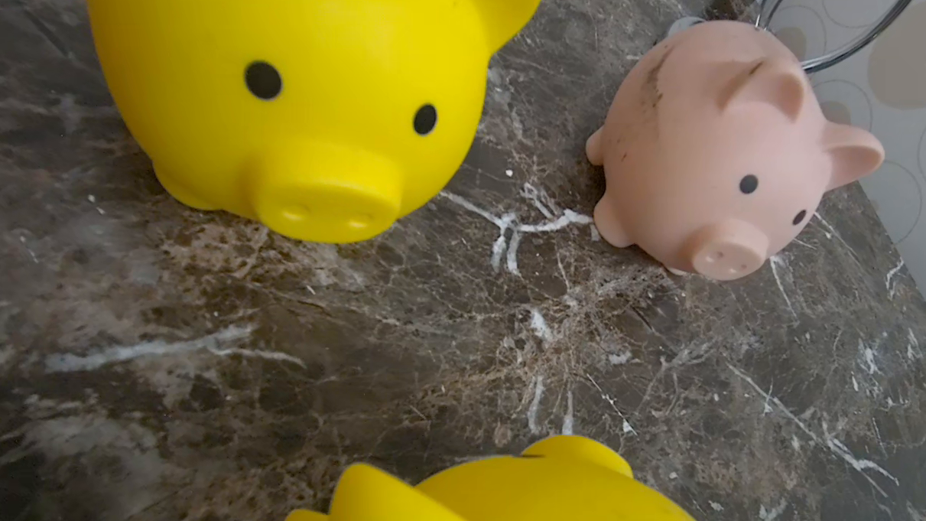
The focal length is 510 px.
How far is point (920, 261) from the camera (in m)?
0.607
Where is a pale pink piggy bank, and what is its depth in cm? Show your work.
Pixel: (719, 151)
Opposite edges: (629, 75), (790, 239)
Apparent size = sqrt((790 - 629)^2 + (239 - 75)^2) = 230 px
Real size: about 10.6 cm
Distance = focal length * real size / apparent size = 510 * 10.6 / 230 = 23.5 cm
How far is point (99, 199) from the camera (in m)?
0.150
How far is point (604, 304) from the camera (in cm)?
25.8
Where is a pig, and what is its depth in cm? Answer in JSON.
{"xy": [307, 14], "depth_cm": 10.6}
